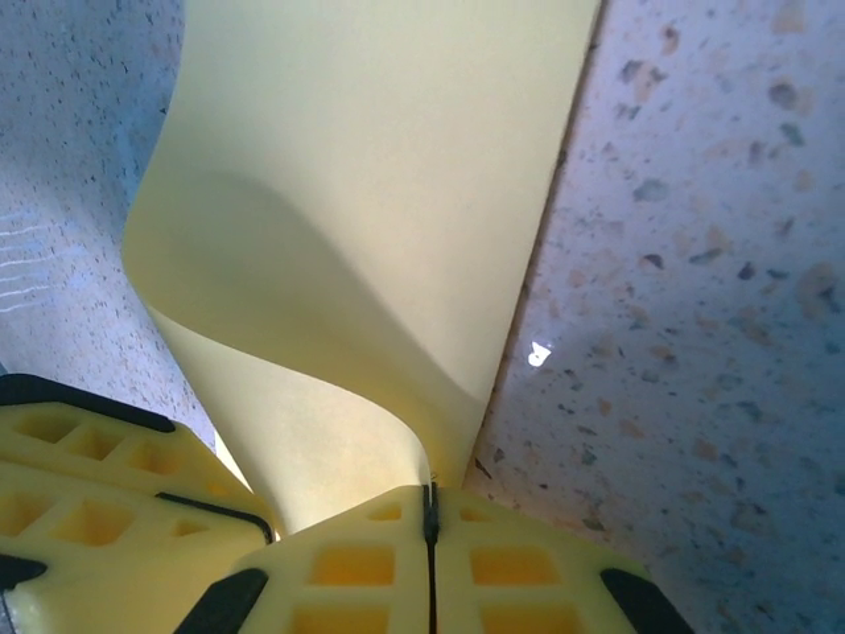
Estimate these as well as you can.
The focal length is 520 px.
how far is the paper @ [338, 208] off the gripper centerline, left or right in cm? Left by 1.7 cm
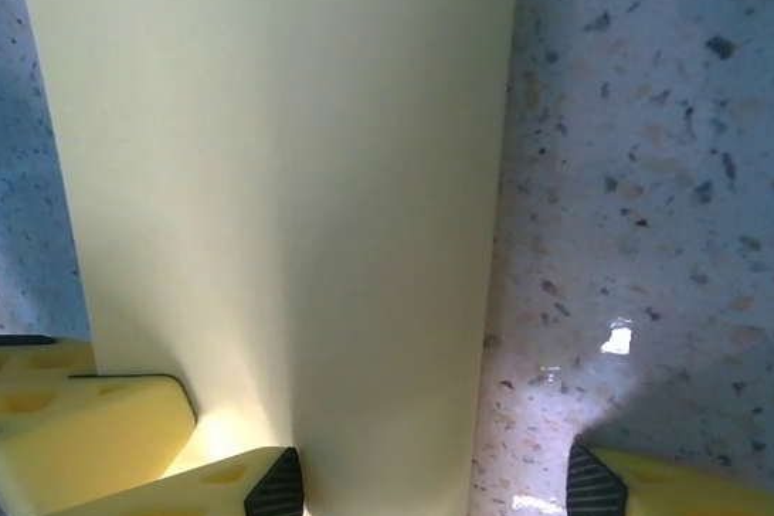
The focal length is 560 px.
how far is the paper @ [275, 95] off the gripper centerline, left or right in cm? Left by 2.4 cm
